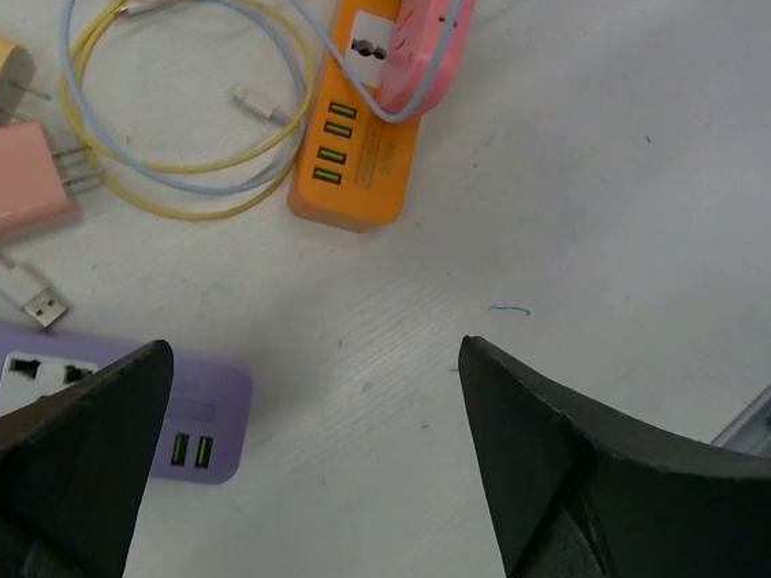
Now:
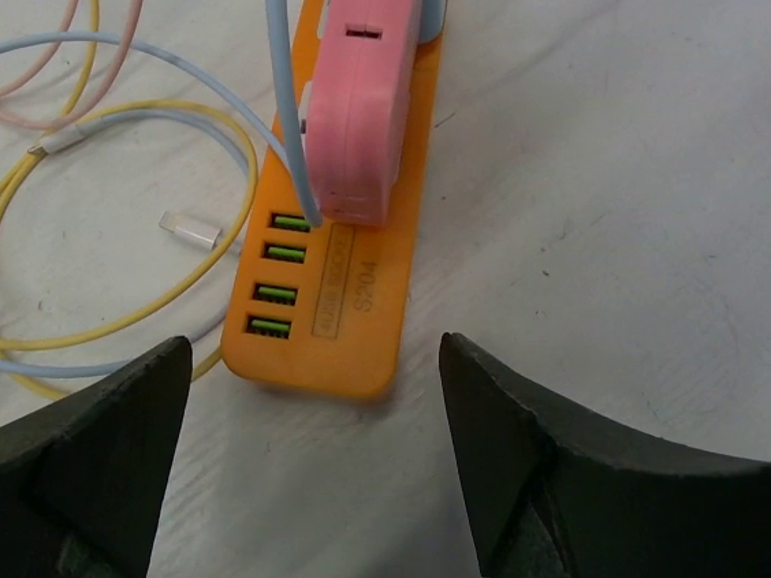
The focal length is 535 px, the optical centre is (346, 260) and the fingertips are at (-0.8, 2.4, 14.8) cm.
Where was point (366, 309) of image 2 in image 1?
[387, 173]
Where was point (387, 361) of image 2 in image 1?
[397, 205]
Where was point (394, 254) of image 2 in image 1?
[405, 141]
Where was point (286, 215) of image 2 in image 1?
[339, 104]
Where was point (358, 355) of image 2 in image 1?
[381, 199]
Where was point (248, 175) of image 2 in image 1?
[294, 65]
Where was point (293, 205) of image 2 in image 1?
[348, 100]
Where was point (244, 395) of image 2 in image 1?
[286, 219]
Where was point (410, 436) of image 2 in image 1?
[391, 252]
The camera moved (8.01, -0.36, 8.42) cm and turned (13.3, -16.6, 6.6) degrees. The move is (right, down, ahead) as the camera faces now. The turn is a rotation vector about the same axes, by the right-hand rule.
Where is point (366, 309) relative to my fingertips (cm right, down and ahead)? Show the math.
Match in image 1: (387, 173)
Lens distortion: small
Corrected for the turn = (387, 173) rotated by (-13.3, 16.6, -6.6) degrees = (546, 283)
Disparity in x = 546 - 366 = 180 px
Pixels from centre = 546 - 346 = 200 px
Depth = (focal length * move right - pixels from centre * move ahead) / disparity = (535 * 8.01 - 200 * 8.42) / 180 = (4285.35 - 1684) / 180 = 2601.35 / 180 = 14.5 cm
Right of the camera = (x - centre x) * depth / focal length = (366 - 346) * 14.5 / 535 = 0.5 cm
Down from the camera = (y - centre y) * depth / focal length = (309 - 260) * 14.5 / 535 = 1.3 cm
Offset = (right, down, depth) - fingertips = (0.5, 1.3, 14.5) - (-0.8, 2.4, 14.8) = (1.3, -1.1, -0.3) cm
Between the fingers? maybe
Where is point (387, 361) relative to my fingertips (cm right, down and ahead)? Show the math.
Match in image 1: (397, 205)
Lens distortion: small
Corrected for the turn = (397, 205) rotated by (-13.3, 16.6, -6.6) degrees = (563, 315)
Disparity in x = 563 - 387 = 176 px
Pixels from centre = 563 - 346 = 217 px
Depth = (focal length * move right - pixels from centre * move ahead) / disparity = (535 * 8.01 - 217 * 8.42) / 176 = (4285.35 - 1827.14) / 176 = 2458.21 / 176 = 14.0 cm
Right of the camera = (x - centre x) * depth / focal length = (387 - 346) * 14.0 / 535 = 1.1 cm
Down from the camera = (y - centre y) * depth / focal length = (361 - 260) * 14.0 / 535 = 2.6 cm
Offset = (right, down, depth) - fingertips = (1.1, 2.6, 14.0) - (-0.8, 2.4, 14.8) = (1.9, 0.2, -0.8) cm
Between the fingers? yes
